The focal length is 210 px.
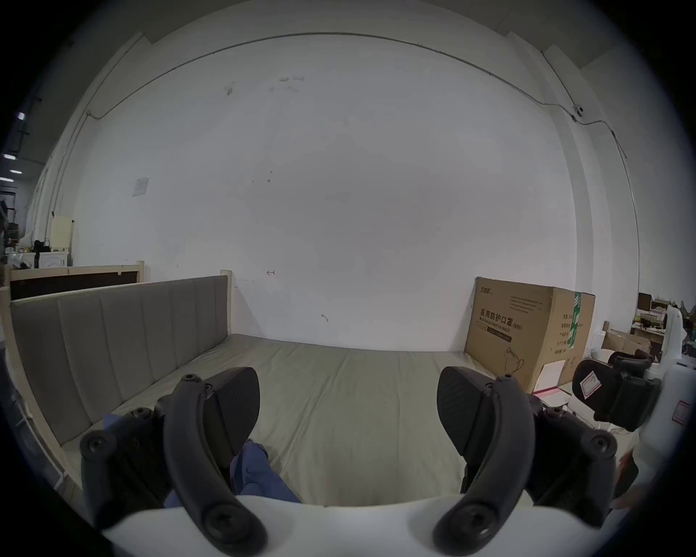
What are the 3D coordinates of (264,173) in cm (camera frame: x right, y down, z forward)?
(-50.8, -64.3, 108.1)

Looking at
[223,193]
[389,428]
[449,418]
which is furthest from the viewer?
[223,193]

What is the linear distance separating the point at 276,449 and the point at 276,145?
146.5 centimetres

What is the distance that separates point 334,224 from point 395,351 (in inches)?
32.13

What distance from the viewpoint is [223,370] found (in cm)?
69.4

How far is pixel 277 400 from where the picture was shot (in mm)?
590

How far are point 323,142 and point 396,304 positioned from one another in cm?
106.9

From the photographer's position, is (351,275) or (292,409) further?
(351,275)

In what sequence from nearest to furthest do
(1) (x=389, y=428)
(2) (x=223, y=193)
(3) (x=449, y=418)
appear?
(3) (x=449, y=418), (1) (x=389, y=428), (2) (x=223, y=193)

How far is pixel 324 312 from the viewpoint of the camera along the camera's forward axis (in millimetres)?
1151

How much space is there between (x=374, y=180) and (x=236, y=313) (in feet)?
3.76

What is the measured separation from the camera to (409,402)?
25.39 inches

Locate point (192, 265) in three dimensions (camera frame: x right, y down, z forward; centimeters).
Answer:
(-102.3, -8.9, 110.4)

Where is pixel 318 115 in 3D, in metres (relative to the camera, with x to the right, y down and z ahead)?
(-0.194, -1.072, 1.058)

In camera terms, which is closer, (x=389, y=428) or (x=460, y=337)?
(x=389, y=428)

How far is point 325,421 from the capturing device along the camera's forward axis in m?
0.52

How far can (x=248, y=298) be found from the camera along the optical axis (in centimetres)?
113.2

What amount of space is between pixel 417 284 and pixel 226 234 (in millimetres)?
1184

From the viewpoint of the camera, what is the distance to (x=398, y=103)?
106.0 cm

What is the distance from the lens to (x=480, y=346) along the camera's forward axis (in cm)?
102.7

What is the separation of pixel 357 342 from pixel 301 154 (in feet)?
3.86

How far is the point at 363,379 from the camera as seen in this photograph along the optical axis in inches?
31.95

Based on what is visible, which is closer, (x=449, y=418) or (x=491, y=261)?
(x=449, y=418)
